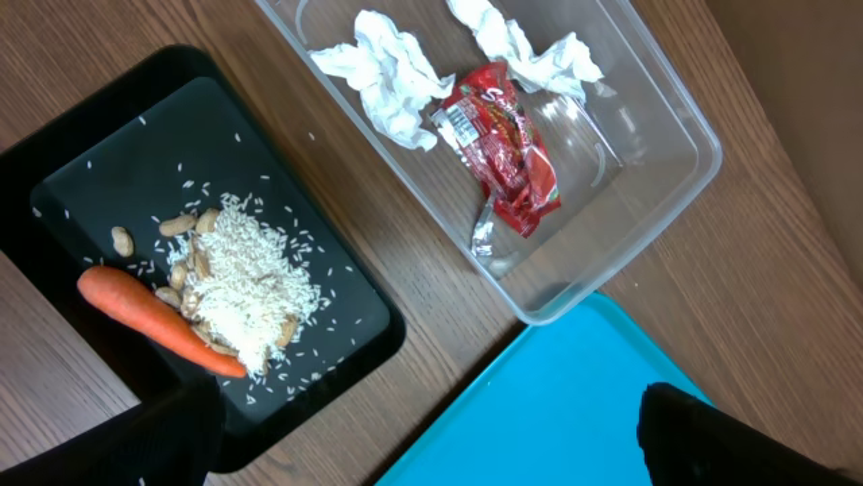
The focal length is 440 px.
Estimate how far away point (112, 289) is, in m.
0.307
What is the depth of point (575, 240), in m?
0.394
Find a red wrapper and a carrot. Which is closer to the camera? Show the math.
Red wrapper: pixel (483, 122), depth: about 34.6 cm
Carrot: pixel (115, 292), depth: about 30.8 cm
Compare the depths: 30.8 < 34.6
Closer to the camera: carrot
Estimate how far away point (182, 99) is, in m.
0.330
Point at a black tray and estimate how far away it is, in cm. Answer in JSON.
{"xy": [95, 169], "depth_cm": 32.3}
